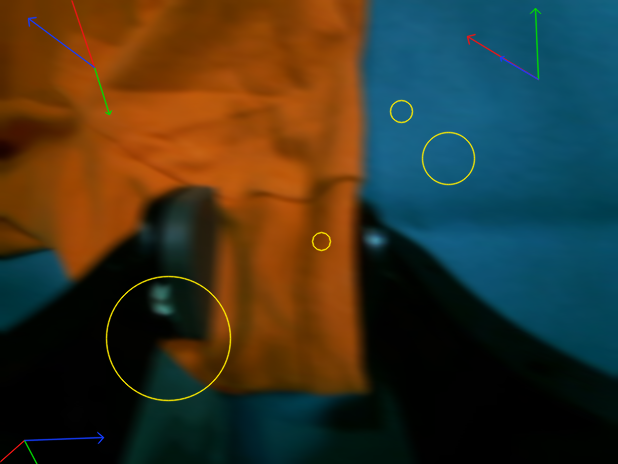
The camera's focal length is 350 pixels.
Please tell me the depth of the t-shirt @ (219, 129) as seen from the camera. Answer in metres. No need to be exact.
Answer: 0.13 metres.
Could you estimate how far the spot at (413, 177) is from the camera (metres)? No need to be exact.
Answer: 0.11 metres.
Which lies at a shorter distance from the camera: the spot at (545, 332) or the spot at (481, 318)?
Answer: The spot at (481, 318).
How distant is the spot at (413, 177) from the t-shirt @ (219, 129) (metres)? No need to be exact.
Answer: 0.07 metres.
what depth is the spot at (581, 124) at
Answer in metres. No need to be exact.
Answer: 0.09 metres.
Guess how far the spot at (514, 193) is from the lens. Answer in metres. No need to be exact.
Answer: 0.10 metres.
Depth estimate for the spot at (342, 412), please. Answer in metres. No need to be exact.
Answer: 0.10 metres.
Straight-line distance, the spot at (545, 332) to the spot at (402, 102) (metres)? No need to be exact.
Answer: 0.07 metres.
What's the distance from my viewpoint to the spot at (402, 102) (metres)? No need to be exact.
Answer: 0.11 metres.
